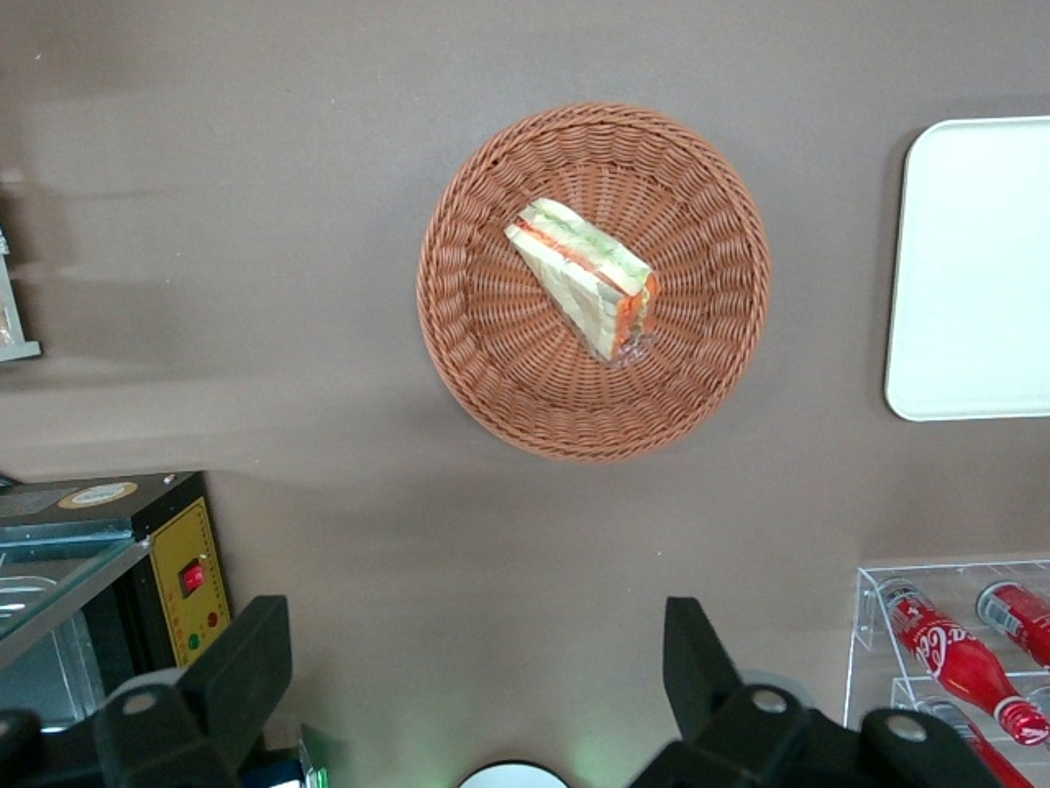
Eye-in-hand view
Can you tell how far the cream tray is from the camera, in millimetres? Tell me briefly.
Roughly 570 millimetres.
how far the round reddish-brown basket at pixel x=494, y=376 from the sandwich at pixel x=581, y=274
[millimetres] Tell me briefly.
That's roughly 144 millimetres.
how wide is the round reddish-brown basket, more than 200 millimetres? (Y/N)
Y
